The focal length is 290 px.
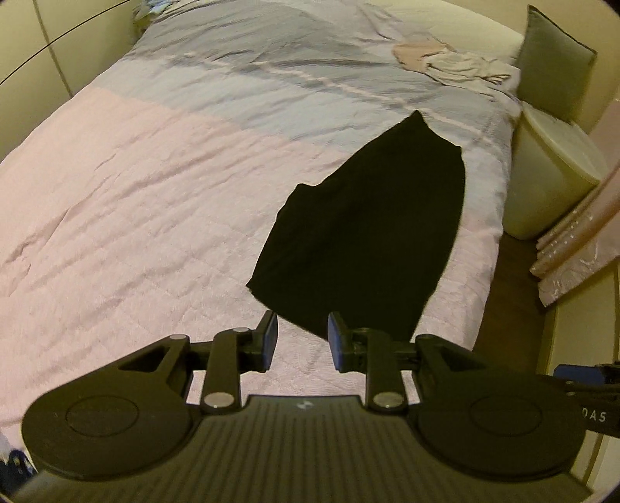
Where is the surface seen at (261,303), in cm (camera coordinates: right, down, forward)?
(-6.0, 7.1, 38.6)

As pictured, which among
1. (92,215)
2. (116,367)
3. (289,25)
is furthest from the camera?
(289,25)

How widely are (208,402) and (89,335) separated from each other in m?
0.438

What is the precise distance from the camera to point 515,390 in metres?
0.053

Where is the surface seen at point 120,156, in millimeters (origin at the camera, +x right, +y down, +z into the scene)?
(-417, -214, 528)

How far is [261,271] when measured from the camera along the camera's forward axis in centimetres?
38.8

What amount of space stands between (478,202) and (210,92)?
0.683 m

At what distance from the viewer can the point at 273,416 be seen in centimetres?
5.7

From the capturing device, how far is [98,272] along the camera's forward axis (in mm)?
399

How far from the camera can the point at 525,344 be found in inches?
35.59

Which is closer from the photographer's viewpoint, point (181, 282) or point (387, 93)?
point (181, 282)

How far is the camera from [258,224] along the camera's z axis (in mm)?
452

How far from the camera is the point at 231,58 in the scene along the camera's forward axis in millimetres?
720

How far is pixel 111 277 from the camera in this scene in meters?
0.397

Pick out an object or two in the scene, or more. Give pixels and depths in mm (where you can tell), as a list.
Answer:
- bed cover (136,194): 480 mm
- dark cushion (554,58)

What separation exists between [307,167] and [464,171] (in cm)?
30.6

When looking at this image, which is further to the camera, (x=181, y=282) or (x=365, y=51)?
(x=365, y=51)

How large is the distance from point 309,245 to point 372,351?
12.39 inches
